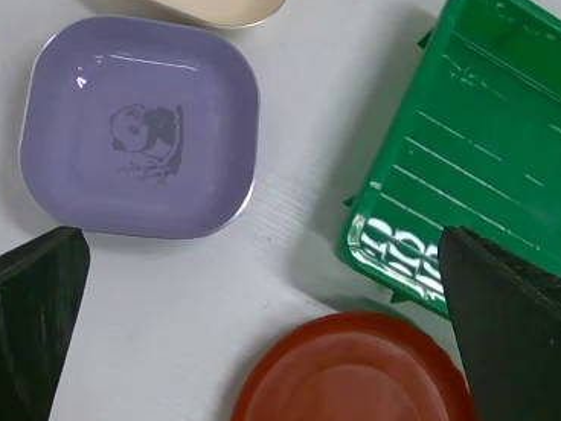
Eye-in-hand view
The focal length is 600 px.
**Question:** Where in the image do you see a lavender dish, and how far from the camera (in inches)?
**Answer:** (139, 125), 15.8 inches

